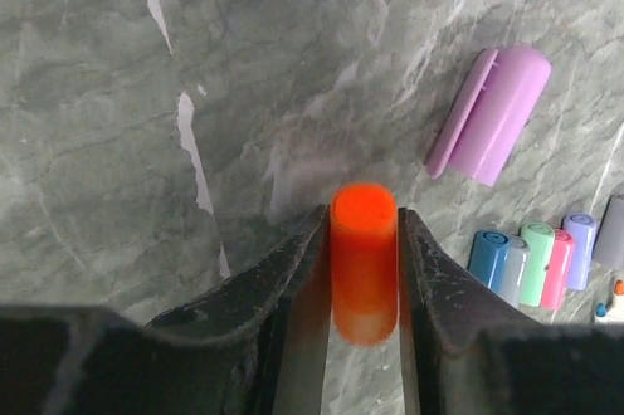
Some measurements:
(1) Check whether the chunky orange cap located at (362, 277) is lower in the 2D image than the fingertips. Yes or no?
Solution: Yes.
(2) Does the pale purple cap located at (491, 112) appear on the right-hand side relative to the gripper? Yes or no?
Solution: Yes.
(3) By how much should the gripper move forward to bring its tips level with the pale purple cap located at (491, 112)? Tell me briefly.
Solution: Close to 0.9 inches.
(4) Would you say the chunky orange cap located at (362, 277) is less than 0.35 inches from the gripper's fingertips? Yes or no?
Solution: No.
